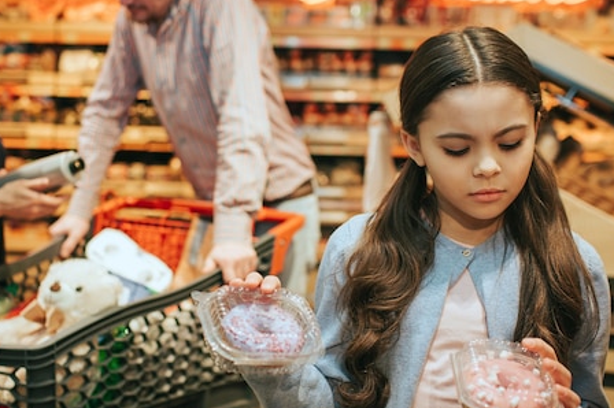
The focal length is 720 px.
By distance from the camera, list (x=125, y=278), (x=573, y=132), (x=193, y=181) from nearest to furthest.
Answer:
(x=125, y=278)
(x=193, y=181)
(x=573, y=132)

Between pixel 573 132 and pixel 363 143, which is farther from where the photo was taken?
pixel 363 143

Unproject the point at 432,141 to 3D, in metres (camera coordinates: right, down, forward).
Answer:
(0.19, -0.09, 1.10)

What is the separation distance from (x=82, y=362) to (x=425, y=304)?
736mm

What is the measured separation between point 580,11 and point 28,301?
4053mm

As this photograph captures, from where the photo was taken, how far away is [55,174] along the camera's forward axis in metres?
1.76

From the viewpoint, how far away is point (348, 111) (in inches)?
192

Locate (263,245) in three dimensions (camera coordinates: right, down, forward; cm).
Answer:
(-11, 10, 179)

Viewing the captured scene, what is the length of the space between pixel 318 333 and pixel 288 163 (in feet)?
3.84

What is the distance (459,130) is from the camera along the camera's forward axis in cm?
107

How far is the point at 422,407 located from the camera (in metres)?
1.17

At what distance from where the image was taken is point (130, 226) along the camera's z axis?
2.15 metres

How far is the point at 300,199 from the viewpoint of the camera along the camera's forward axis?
230 centimetres

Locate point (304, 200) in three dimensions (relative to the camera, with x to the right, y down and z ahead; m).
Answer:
(-0.01, -0.01, 2.30)

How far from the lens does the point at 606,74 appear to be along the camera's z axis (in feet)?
8.25

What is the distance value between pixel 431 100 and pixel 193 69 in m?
1.10

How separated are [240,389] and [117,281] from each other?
55 centimetres

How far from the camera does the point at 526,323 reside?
3.74 feet

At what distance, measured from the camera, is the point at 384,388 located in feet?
3.84

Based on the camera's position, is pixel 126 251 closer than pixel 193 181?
Yes

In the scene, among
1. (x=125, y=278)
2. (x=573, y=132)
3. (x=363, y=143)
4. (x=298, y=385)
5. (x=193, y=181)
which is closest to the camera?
(x=298, y=385)

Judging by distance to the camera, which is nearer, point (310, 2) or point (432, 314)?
point (432, 314)

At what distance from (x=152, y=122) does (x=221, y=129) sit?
3.17 metres
